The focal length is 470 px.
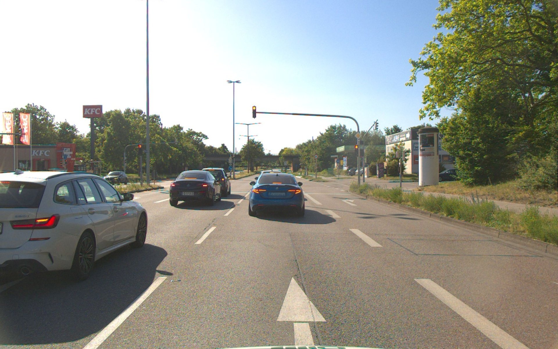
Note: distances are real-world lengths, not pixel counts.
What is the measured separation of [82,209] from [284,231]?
6199mm

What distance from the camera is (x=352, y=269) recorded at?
7504mm

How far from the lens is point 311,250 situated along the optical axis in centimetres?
903

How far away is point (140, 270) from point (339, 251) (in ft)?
12.5

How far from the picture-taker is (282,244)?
987cm

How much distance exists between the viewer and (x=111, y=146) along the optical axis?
78692mm

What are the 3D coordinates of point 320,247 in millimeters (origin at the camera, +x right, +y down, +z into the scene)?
(742, 1466, 9522)

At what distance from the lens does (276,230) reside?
12.2 metres

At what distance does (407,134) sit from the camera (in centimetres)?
6753

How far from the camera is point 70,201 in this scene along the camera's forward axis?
619 centimetres

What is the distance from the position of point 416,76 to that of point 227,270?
61.8 ft

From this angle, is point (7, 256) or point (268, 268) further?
point (268, 268)

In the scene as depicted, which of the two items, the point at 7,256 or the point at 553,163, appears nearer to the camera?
the point at 7,256

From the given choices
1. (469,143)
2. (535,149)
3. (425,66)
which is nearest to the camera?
(535,149)

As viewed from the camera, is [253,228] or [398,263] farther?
[253,228]

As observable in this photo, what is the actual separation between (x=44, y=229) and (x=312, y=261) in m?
4.26

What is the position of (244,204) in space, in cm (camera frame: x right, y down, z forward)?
(-176, 138, 2110)

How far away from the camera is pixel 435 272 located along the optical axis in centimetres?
739

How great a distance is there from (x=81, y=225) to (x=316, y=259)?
388 centimetres

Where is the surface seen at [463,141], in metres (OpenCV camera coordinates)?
(9.79, -1.54, 25.53)

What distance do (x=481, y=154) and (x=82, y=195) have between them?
875 inches

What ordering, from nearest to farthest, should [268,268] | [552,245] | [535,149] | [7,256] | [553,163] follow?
[7,256]
[268,268]
[552,245]
[553,163]
[535,149]

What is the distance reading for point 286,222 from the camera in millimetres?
13865
